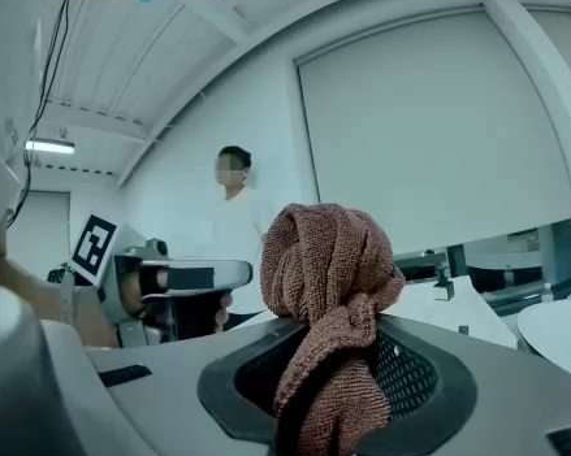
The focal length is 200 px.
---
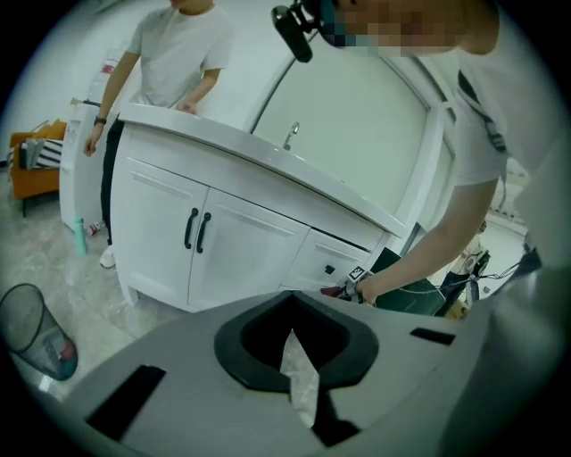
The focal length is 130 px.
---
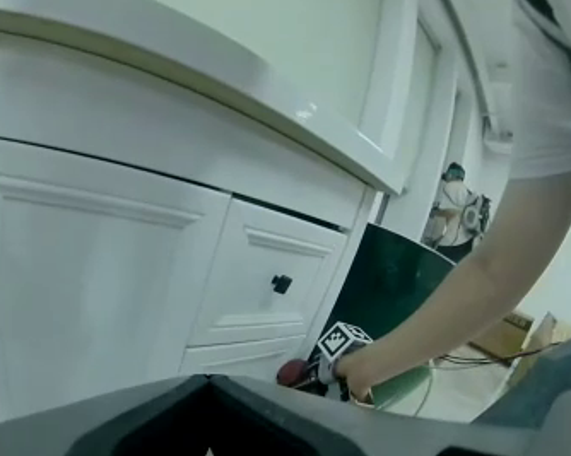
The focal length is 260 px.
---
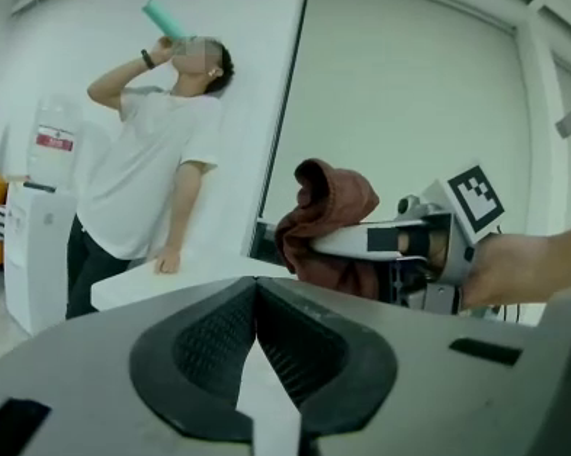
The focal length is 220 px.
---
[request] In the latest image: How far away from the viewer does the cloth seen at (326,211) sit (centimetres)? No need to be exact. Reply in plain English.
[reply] The z-distance from the camera to the cloth seen at (326,211) is 16 cm.
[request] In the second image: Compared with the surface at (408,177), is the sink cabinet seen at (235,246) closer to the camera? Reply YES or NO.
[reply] YES
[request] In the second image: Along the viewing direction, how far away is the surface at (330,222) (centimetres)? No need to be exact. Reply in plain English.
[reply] The surface at (330,222) appears at a camera distance of 39 cm.
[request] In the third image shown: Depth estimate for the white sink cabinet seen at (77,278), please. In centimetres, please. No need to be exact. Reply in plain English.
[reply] From the lens, the white sink cabinet seen at (77,278) is about 20 cm away.
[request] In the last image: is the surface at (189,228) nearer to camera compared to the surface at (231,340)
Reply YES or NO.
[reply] NO
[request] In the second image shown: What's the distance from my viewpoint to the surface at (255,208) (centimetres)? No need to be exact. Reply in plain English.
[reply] Along the camera's viewing axis, the surface at (255,208) is 34 cm out.
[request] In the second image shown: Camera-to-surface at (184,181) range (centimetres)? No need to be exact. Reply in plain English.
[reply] From where the picture was taken, the surface at (184,181) is about 28 cm away.
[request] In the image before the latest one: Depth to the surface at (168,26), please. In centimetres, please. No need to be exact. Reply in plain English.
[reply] The distance from the camera to the surface at (168,26) is 18 cm.
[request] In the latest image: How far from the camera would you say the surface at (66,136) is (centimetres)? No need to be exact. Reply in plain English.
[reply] The surface at (66,136) appears at a camera distance of 71 cm.
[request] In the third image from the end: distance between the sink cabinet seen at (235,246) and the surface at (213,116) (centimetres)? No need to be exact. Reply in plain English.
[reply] The distance separating the sink cabinet seen at (235,246) and the surface at (213,116) is roughly 74 cm.
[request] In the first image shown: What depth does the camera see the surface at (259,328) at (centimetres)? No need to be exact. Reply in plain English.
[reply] Seen from the camera, the surface at (259,328) lies at a depth of 9 cm.
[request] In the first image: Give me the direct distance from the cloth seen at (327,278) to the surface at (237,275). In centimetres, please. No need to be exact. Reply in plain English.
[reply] The cloth seen at (327,278) and the surface at (237,275) are 13 cm apart.
